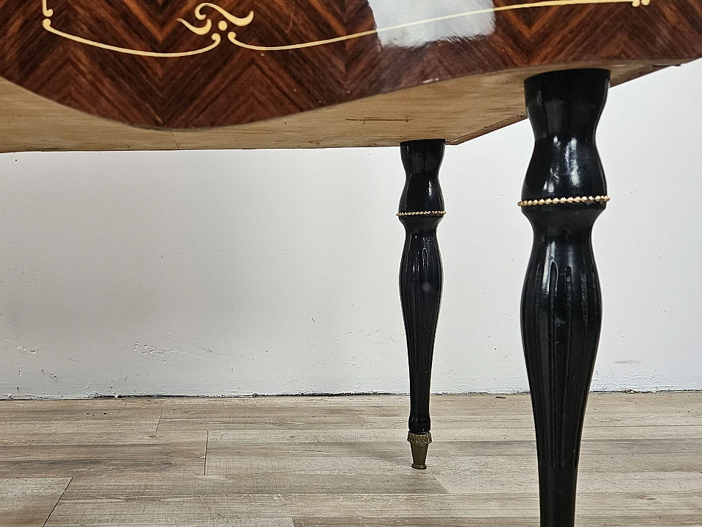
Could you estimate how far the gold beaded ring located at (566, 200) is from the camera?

605 millimeters

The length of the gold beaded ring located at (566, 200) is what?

55 millimeters

